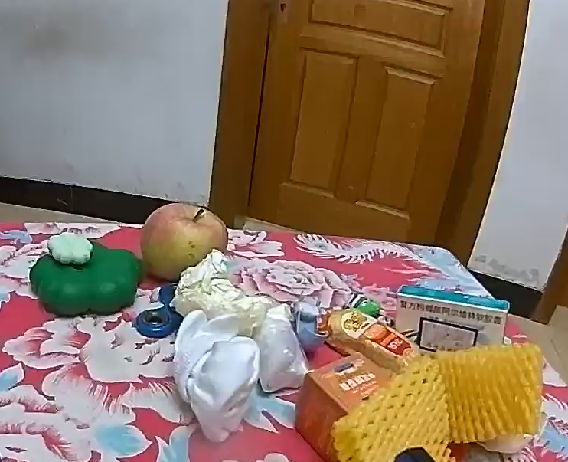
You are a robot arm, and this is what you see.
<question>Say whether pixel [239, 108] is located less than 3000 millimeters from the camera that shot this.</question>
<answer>Yes.</answer>
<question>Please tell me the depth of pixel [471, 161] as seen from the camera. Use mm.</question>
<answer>The depth is 1572 millimeters.</answer>
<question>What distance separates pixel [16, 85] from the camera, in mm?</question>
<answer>It's roughly 1624 millimeters from the lens.</answer>
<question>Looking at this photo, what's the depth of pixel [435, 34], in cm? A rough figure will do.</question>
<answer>It's about 160 centimeters away.</answer>
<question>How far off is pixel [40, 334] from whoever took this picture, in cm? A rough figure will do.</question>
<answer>Approximately 31 centimeters.</answer>
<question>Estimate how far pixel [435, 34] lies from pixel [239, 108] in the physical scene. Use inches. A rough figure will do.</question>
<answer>Best guess: 31 inches.</answer>
